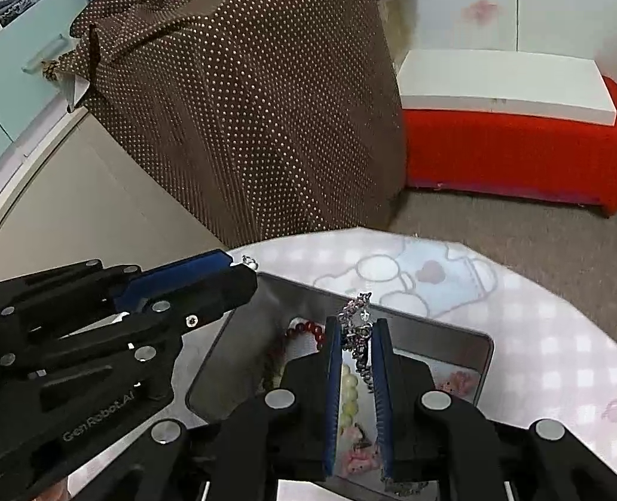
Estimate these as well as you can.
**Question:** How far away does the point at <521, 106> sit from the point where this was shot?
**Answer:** about 78.0 centimeters

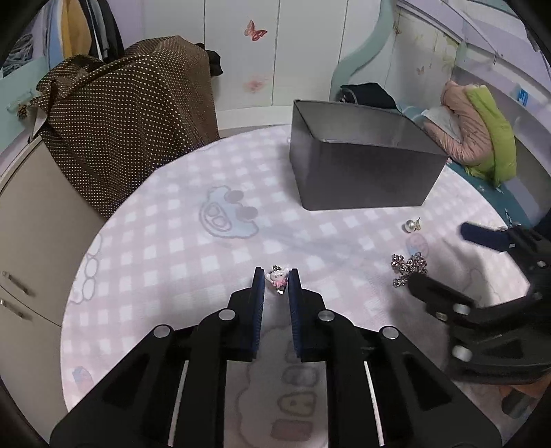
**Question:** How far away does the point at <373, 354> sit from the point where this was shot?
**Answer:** about 6.4 centimeters

